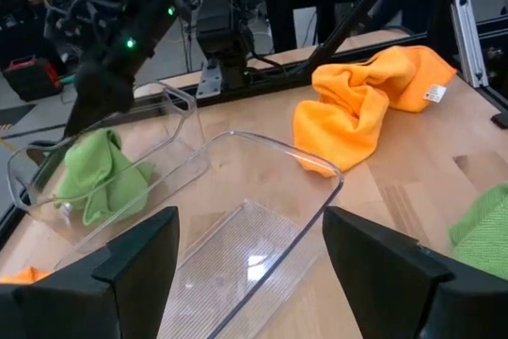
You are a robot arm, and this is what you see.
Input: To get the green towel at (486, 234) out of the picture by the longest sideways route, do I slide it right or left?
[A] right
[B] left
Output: B
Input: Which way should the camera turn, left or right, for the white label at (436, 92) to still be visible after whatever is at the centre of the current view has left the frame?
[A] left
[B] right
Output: B
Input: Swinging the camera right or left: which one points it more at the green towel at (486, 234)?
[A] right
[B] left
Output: A
